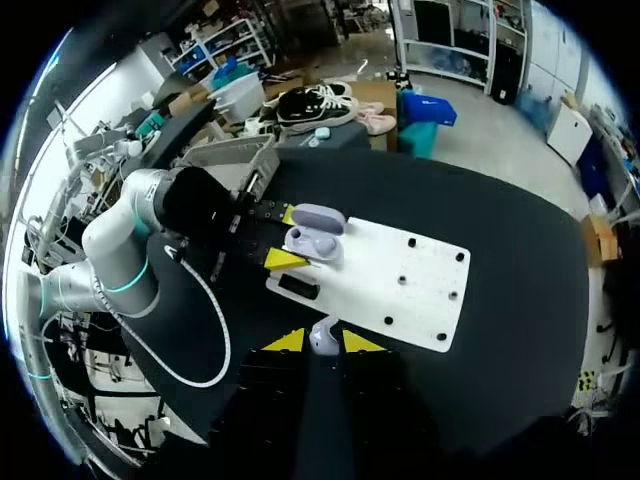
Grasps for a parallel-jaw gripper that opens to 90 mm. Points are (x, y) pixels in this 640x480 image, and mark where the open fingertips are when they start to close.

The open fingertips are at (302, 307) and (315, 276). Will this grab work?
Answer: Yes

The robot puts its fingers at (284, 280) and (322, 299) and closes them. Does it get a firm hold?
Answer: No

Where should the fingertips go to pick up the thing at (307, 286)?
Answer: [[296, 301], [306, 275]]

